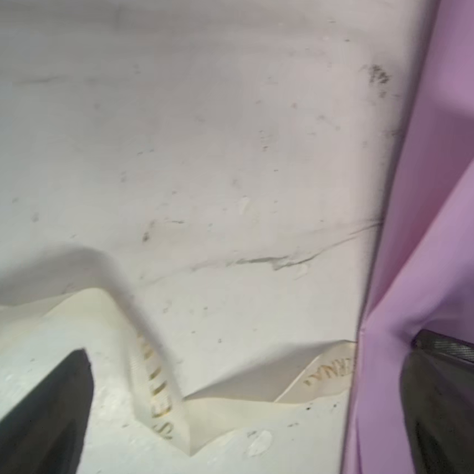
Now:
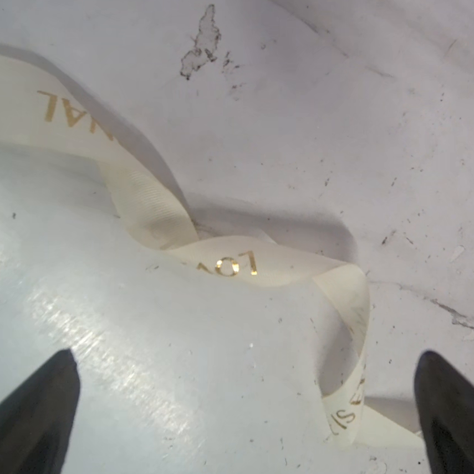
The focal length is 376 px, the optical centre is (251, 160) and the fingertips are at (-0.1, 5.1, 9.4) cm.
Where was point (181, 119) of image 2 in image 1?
out of view
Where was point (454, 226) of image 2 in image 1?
[225, 182]
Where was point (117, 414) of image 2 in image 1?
out of view
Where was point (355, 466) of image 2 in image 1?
[234, 451]
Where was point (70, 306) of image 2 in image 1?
out of view
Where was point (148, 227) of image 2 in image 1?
out of view
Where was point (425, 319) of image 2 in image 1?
[240, 282]
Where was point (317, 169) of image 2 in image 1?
[15, 211]
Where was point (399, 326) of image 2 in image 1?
[212, 304]
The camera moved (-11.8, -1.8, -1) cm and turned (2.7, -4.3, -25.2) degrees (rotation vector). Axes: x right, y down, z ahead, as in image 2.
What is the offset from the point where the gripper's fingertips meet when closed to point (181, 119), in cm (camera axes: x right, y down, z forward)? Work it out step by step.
In image 1: out of view, so can't triangulate
Estimated depth ~ 14.9 cm
Right of the camera = (x - centre x) * depth / focal length = (181 - 251) * 14.9 / 376 = -2.8 cm
Down from the camera = (y - centre y) * depth / focal length = (119 - 160) * 14.9 / 376 = -1.6 cm
From the fingertips = (right, down, depth) - fingertips = (-2.8, -1.6, 14.9) - (-0.1, 5.1, 9.4) = (-2.7, -6.7, 5.5) cm
Between the fingers? no
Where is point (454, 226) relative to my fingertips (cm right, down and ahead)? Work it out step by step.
In image 1: (225, 182)
Lens distortion: small
Without the rotation = (225, 182) rotated by (-2.7, 4.3, 25.2) degrees = (242, 192)
Shift in x = 242 - 454 = -212 px
Pixels from centre = 242 - 251 = -9 px
Depth = (focal length * move right - pixels from centre * move ahead) / shift = (376 * (-11.8) - (-9) * (-1)) / (-212) = (-4436.8 - 9) / (-212) = -4445.8 / (-212) = 21.0 cm
Right of the camera ~ 11.4 cm
Down from the camera ~ 3.4 cm
From the fingertips = (right, down, depth) - fingertips = (11.4, 3.4, 21.0) - (-0.1, 5.1, 9.4) = (11.5, -1.7, 11.6) cm
Between the fingers? no
